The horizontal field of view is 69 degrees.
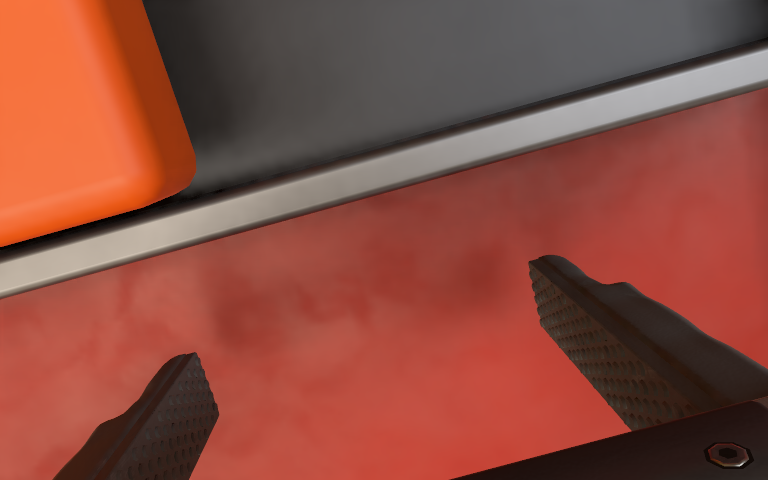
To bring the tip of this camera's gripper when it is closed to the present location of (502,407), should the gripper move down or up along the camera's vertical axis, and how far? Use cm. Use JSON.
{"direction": "down", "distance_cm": 3.5}

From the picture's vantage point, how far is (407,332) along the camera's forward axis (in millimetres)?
216

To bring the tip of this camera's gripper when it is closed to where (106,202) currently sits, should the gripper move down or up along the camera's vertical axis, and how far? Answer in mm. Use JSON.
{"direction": "up", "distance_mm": 40}

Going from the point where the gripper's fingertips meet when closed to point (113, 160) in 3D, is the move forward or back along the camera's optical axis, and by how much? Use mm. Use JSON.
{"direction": "back", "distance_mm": 71}

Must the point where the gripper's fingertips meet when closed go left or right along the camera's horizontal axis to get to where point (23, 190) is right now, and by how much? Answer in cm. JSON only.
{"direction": "left", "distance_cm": 6.9}

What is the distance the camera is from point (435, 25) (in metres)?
0.17

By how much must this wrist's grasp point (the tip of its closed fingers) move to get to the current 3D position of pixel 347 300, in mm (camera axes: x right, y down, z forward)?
(-10, -9, 30)

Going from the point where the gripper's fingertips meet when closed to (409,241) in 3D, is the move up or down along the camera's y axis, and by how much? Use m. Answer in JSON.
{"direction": "up", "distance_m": 0.032}

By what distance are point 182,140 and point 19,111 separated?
1.36 inches

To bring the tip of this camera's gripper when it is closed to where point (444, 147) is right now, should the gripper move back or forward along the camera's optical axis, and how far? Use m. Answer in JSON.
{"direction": "back", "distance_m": 0.027}

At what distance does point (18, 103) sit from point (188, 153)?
0.04m

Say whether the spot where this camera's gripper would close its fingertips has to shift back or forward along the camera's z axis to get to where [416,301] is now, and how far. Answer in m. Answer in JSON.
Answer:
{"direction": "forward", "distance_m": 0.031}

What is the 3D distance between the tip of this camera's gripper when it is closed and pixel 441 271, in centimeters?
4.4

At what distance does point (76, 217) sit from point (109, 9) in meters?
0.04

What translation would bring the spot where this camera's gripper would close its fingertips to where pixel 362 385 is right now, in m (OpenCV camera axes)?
(-0.004, 0.025, 0.037)

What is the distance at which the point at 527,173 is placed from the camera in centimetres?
20.4

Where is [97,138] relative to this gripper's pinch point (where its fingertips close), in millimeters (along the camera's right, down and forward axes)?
(-53, -53, -72)

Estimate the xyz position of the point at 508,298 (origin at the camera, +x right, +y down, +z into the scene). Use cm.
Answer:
(4.8, 2.3, 21.5)

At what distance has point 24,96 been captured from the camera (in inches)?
4.27

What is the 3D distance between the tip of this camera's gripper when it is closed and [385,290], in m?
0.03
